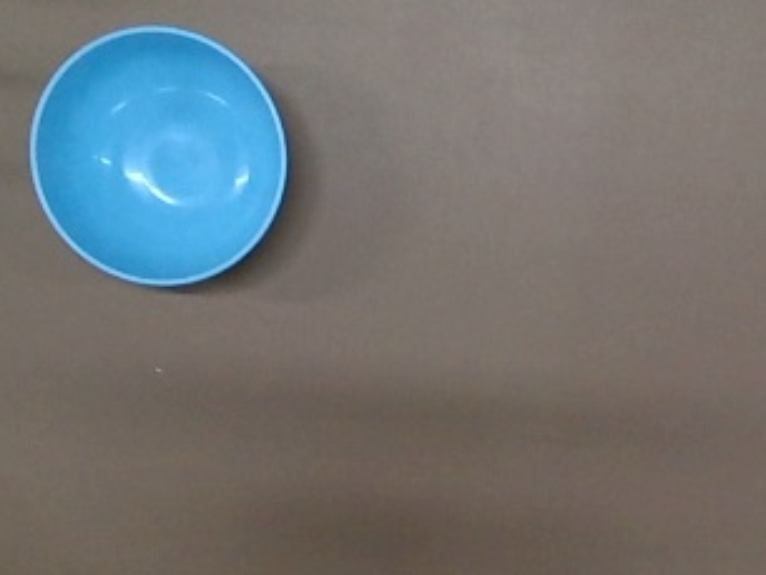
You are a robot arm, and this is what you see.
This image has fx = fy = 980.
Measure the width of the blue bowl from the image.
The blue bowl: about 132mm.
